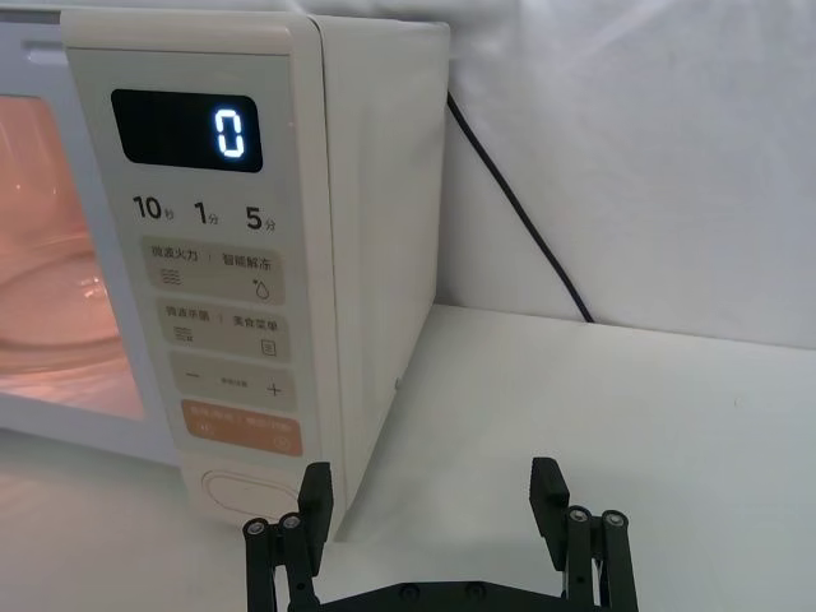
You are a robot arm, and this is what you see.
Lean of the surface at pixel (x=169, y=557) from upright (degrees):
90
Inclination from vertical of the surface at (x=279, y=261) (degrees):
0
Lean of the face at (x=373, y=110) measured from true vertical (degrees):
3
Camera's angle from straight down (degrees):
61
